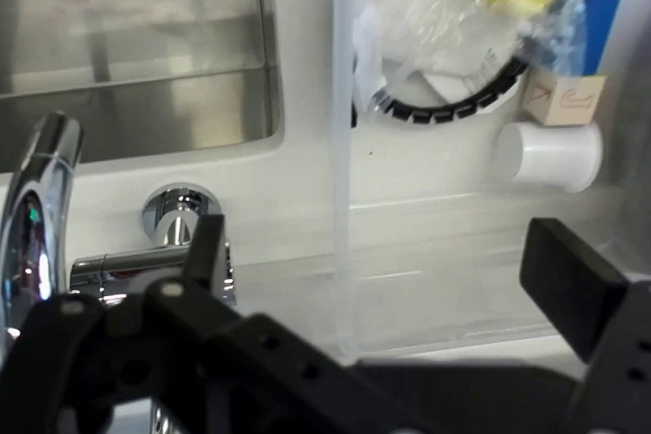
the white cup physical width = 1.5 inches.
